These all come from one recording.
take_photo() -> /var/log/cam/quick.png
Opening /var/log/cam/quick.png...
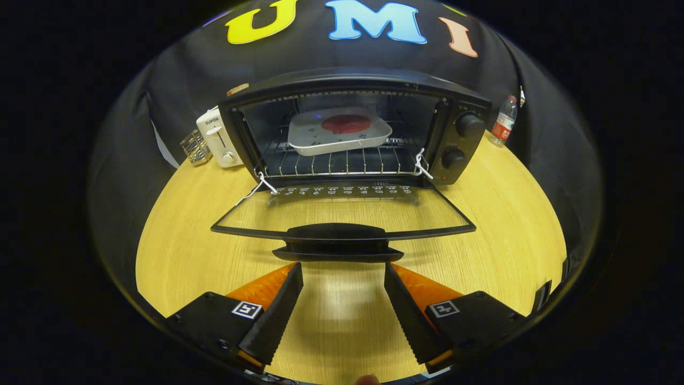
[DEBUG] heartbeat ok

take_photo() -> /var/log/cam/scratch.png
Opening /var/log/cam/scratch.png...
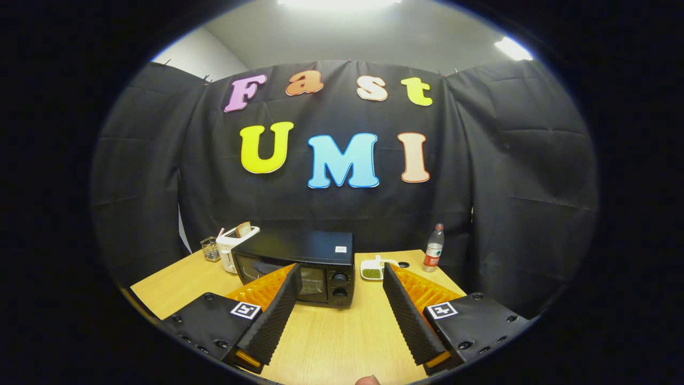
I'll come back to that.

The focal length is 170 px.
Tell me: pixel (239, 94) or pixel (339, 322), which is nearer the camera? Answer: pixel (339, 322)
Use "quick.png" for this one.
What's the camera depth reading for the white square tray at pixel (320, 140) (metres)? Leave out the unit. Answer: 0.234
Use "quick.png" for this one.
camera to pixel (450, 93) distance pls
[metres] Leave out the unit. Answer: 0.113
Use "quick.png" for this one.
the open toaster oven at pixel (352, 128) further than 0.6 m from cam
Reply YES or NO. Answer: NO
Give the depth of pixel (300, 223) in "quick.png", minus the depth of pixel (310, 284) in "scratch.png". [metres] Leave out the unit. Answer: -0.135
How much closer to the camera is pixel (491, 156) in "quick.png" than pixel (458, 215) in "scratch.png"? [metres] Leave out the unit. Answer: 0.478
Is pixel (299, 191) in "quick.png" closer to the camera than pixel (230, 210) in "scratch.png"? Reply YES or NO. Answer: YES
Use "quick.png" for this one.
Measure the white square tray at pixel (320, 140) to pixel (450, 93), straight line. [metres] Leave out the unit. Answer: 0.185
